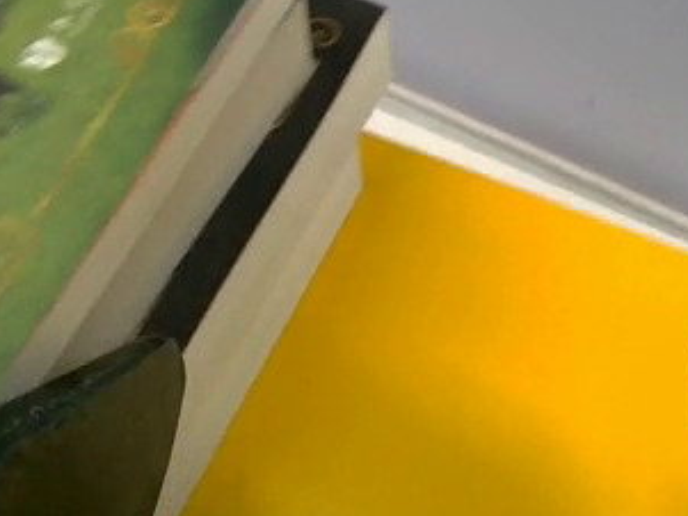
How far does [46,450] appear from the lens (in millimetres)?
108

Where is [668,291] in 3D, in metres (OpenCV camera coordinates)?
(0.080, 0.008, 0.214)

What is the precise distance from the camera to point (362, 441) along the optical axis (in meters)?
0.200

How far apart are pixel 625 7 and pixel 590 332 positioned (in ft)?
0.865

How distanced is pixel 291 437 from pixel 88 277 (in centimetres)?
9.2

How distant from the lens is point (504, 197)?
0.229 meters

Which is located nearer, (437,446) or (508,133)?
(437,446)

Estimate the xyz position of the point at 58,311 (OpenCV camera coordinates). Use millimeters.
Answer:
(-34, 6, 116)

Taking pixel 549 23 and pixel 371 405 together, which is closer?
pixel 371 405

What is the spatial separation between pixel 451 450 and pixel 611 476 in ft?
0.117

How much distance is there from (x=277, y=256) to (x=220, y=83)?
0.187 feet

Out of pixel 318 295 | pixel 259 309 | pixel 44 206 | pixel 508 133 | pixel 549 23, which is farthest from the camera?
pixel 508 133

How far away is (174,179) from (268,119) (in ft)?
0.136

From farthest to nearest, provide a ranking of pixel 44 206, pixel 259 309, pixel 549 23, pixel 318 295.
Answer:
pixel 549 23 → pixel 318 295 → pixel 259 309 → pixel 44 206

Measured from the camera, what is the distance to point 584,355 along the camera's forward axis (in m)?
0.207

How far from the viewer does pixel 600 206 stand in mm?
524

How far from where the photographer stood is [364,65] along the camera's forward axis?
0.615ft

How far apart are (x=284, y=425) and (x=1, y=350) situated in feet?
0.322

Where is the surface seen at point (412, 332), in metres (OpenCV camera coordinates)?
(0.016, 0.017, 0.212)

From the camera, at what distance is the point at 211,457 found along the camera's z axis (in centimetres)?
20.1

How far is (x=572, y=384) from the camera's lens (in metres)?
0.203

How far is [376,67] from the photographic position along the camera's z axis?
19.5cm

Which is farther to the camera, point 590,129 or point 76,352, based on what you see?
point 590,129
